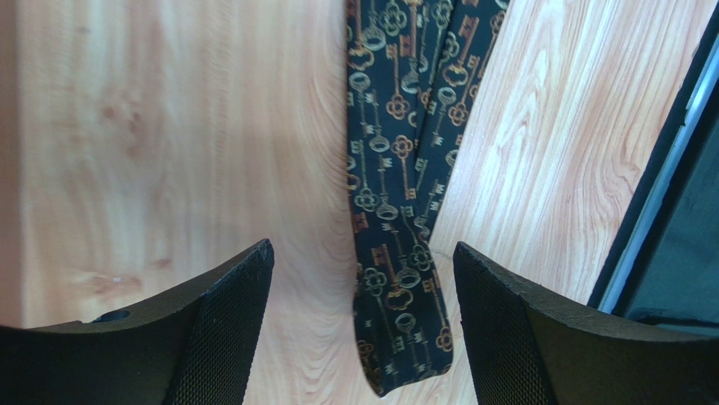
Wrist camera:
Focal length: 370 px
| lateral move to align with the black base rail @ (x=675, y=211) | Right by 18.8 centimetres |
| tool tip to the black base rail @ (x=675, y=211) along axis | 5.8 centimetres |
